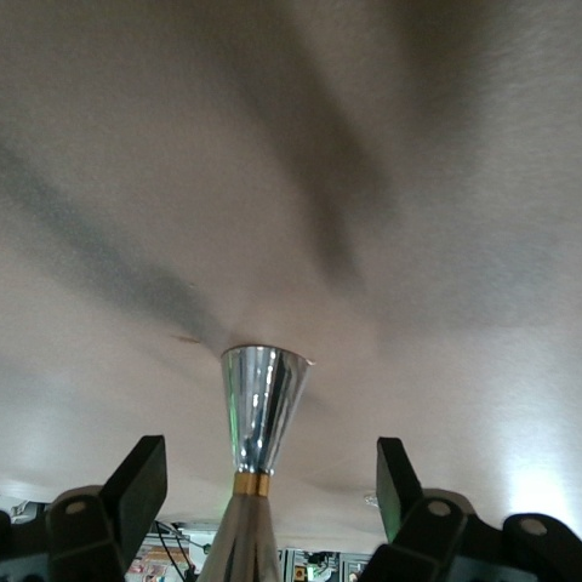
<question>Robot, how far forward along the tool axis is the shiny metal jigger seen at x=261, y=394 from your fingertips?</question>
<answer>Approx. 37 millimeters.</answer>
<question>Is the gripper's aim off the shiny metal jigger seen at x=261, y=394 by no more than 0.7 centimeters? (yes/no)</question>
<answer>No.</answer>
